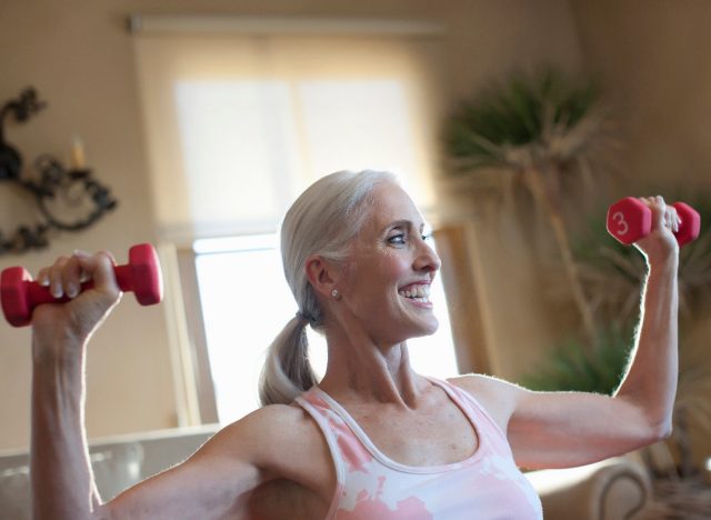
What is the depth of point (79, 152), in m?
3.994
